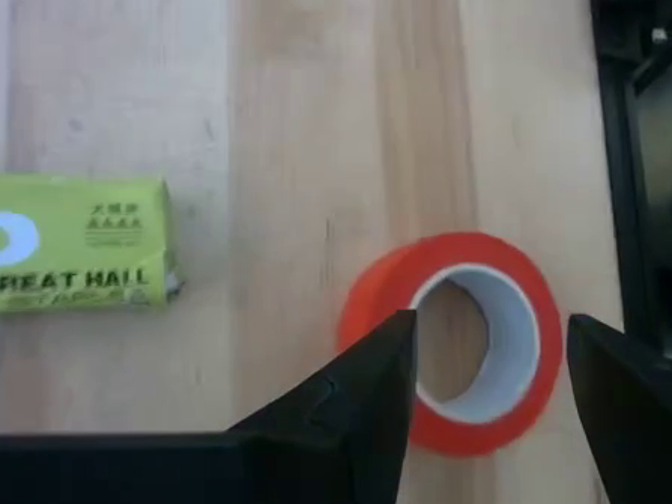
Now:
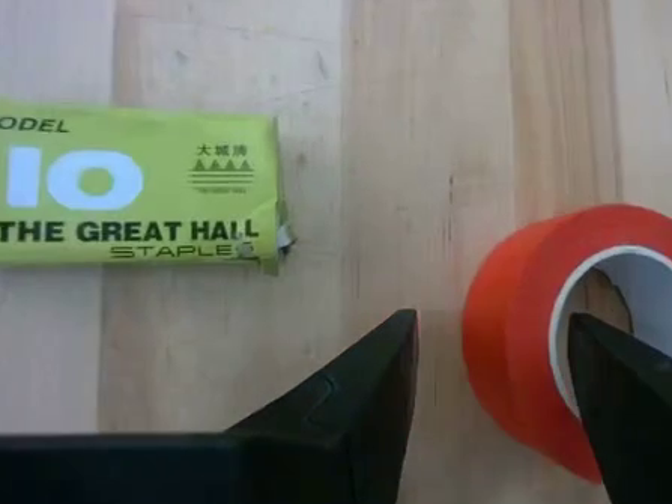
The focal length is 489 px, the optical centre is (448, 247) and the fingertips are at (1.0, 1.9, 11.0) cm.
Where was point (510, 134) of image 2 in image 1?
[380, 182]
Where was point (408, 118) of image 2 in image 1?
[289, 170]
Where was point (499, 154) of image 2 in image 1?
[371, 200]
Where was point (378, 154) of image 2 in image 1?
[261, 203]
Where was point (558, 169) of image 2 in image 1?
[421, 208]
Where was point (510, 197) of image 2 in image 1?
[380, 235]
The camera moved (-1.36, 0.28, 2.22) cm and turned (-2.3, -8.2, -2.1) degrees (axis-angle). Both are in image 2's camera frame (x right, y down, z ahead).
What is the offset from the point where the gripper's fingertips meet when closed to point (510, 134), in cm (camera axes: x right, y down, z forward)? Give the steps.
Match in image 1: (380, 182)
Lens distortion: small
With the camera's turn undone = (380, 182) rotated by (2.3, 8.2, 2.1) degrees = (453, 161)
Parallax in x = 453 - 510 = -57 px
Pixels from centre = 453 - 448 = 5 px
Depth = (focal length * move right - pixels from centre * move ahead) / parallax = (489 * (-1.36) - 5 * 2.22) / (-57) = (-665.04 - 11.1) / (-57) = -676.14 / (-57) = 11.9 cm
Right of the camera = (x - centre x) * depth / focal length = (510 - 448) * 11.9 / 489 = 1.5 cm
Down from the camera = (y - centre y) * depth / focal length = (134 - 247) * 11.9 / 489 = -2.7 cm
Offset = (right, down, depth) - fingertips = (1.5, -2.7, 11.9) - (1.0, 1.9, 11.0) = (0.5, -4.6, 0.9) cm
Between the fingers? no
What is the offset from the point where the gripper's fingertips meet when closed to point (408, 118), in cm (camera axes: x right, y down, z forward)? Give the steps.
Match in image 1: (289, 170)
Lens distortion: small
With the camera's turn undone = (289, 170) rotated by (2.3, 8.2, 2.1) degrees = (366, 148)
Parallax in x = 366 - 408 = -42 px
Pixels from centre = 366 - 448 = -82 px
Depth = (focal length * move right - pixels from centre * move ahead) / parallax = (489 * (-1.36) - (-82) * 2.22) / (-42) = (-665.04 - (-182.04)) / (-42) = -483 / (-42) = 11.5 cm
Right of the camera = (x - centre x) * depth / focal length = (408 - 448) * 11.5 / 489 = -0.9 cm
Down from the camera = (y - centre y) * depth / focal length = (118 - 247) * 11.5 / 489 = -3.0 cm
Offset = (right, down, depth) - fingertips = (-0.9, -3.0, 11.5) - (1.0, 1.9, 11.0) = (-1.9, -4.9, 0.5) cm
Between the fingers? no
